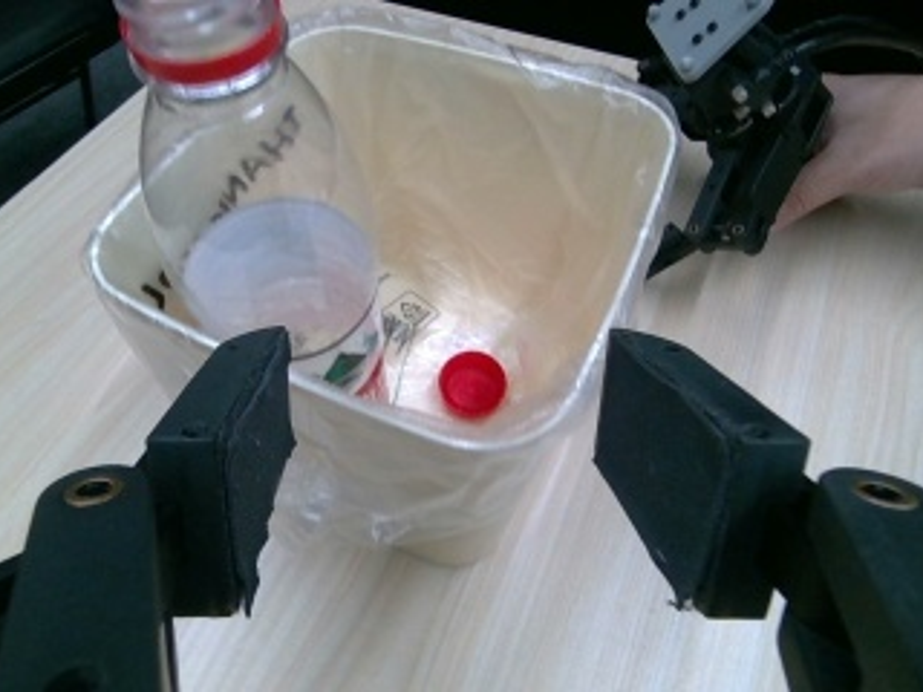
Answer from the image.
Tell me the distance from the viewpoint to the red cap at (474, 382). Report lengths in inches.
12.2 inches or so.
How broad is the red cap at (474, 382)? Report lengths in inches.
It measures about 1.4 inches.
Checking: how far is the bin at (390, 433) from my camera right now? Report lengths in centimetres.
Maybe 15.9 centimetres.
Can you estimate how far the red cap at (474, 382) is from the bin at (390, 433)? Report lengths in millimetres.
roughly 156 millimetres
